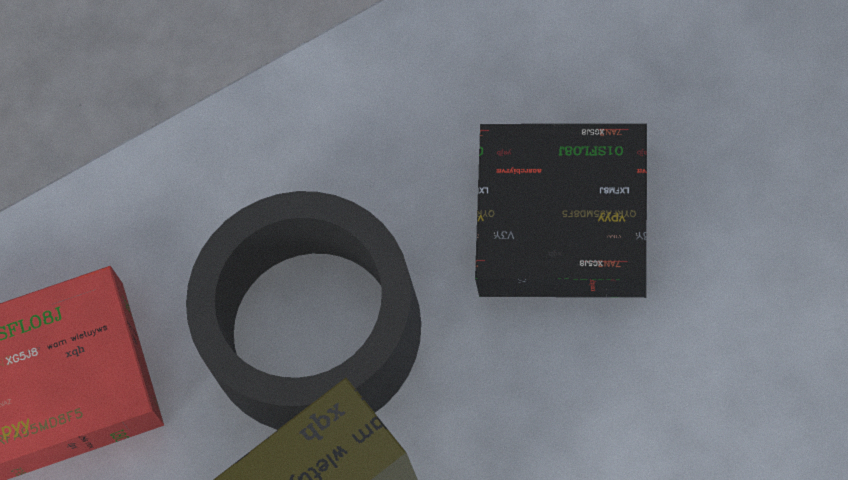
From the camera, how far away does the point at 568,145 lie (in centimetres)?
99.4

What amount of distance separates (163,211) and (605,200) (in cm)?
21.6

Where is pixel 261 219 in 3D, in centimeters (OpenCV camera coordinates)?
(-7.4, -0.9, 97.4)

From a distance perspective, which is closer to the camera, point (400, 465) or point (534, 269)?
point (400, 465)

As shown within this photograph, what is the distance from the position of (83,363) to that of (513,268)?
203 millimetres

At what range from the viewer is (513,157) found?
995 millimetres

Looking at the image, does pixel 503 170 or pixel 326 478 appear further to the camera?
pixel 503 170

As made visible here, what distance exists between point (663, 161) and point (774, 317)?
0.305 ft

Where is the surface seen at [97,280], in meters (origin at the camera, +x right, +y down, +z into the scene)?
(-0.152, 0.019, 0.994)

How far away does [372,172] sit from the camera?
1029 millimetres

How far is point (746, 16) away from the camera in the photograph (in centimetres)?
103.8

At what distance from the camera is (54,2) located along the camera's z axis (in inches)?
84.48

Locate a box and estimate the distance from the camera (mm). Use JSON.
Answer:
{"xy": [562, 210], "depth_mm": 983}

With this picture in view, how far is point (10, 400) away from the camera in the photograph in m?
0.978

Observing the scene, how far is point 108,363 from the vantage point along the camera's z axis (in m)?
0.979

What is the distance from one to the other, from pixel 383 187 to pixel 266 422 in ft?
0.423

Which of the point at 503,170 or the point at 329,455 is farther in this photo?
the point at 503,170

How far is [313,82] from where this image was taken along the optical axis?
1048 millimetres
